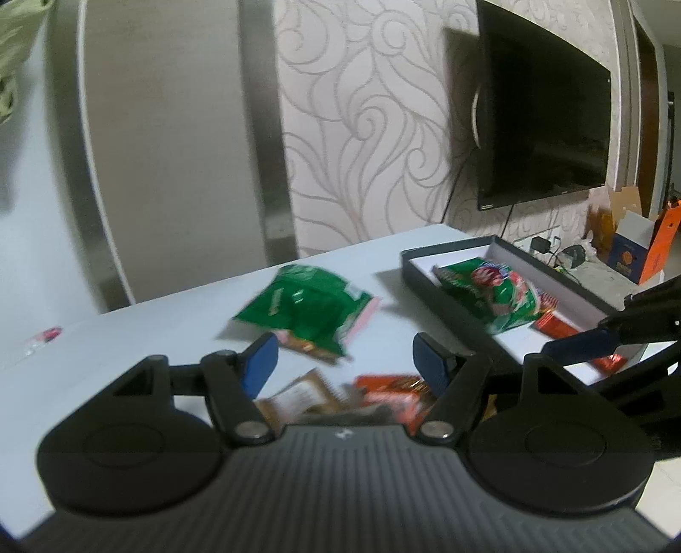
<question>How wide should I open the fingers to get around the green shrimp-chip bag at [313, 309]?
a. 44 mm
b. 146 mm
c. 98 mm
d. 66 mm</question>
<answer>c</answer>
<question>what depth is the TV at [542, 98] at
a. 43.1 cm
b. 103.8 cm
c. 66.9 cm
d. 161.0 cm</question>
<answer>c</answer>
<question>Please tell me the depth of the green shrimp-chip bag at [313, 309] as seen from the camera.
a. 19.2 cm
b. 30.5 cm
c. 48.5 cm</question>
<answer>b</answer>
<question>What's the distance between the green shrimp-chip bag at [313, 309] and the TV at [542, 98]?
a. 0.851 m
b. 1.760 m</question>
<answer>a</answer>
